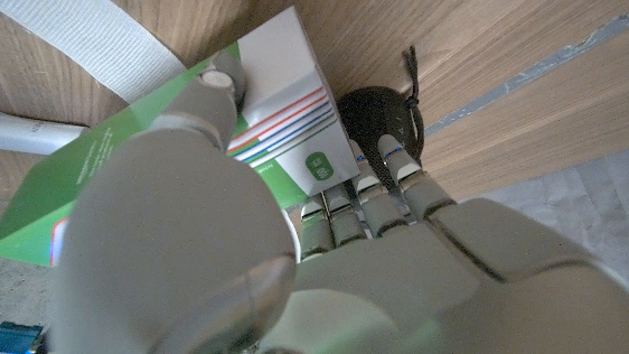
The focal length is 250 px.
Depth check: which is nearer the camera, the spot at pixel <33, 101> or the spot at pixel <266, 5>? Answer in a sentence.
In the depth comparison of the spot at pixel <33, 101> and the spot at pixel <266, 5>, the closer one is the spot at pixel <266, 5>.
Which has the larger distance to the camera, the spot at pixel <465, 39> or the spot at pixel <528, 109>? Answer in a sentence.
Of the pair the spot at pixel <465, 39> and the spot at pixel <528, 109>, the one farther out is the spot at pixel <528, 109>.
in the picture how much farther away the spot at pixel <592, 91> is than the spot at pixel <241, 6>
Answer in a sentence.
The range offset of the spot at pixel <592, 91> beyond the spot at pixel <241, 6> is 0.072m.
